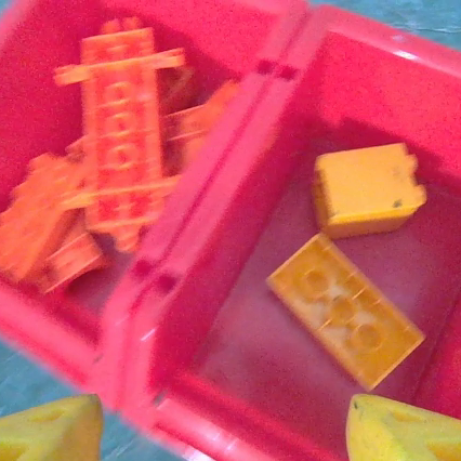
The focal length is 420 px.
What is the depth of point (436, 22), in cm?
24.6
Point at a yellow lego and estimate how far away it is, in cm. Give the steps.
Location: (360, 327)
Endpoints: (291, 258), (396, 364)
Span in pixels = √((396 - 291)² + (364 - 258)²) = 149 px
Actual span ≈ 6.3 cm
Distance = focal length · actual span / span in pixels = 420 · 6.3 / 149 = 17.8 cm
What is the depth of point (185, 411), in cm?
16.0
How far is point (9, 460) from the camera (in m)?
0.069
